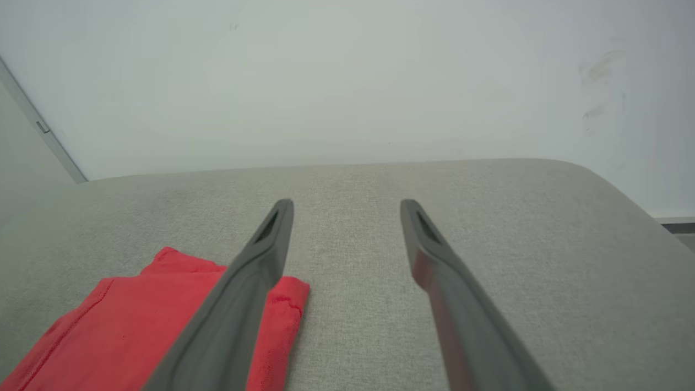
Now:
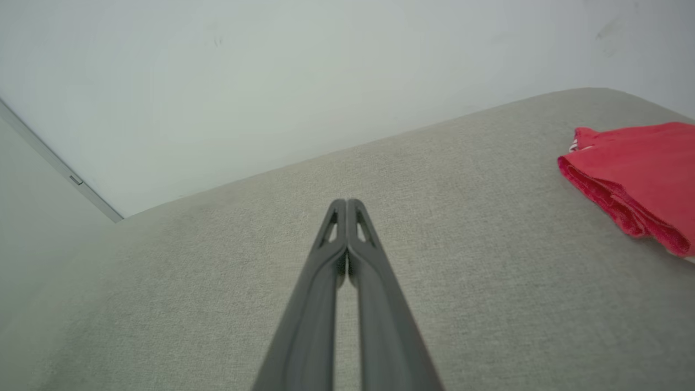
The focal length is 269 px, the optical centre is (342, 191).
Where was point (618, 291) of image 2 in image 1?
[565, 367]
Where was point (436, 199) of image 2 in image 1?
hidden
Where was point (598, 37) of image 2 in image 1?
[586, 116]
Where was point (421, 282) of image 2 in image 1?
[395, 325]
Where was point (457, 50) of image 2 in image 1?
[461, 97]
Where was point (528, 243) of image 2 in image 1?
[496, 305]
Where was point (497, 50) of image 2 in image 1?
[496, 106]
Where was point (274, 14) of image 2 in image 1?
[297, 16]
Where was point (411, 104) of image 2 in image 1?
[407, 135]
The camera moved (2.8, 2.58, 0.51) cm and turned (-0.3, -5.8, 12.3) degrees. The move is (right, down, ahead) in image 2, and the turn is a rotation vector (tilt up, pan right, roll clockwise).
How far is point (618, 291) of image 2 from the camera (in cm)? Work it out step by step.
Match in image 1: (565, 367)
Lens distortion: too large to triangulate
Depth by eye ≈ 17.6 cm
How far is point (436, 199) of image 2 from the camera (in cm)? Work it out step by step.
Match in image 1: hidden, so can't triangulate
Depth by eye ≈ 29.7 cm
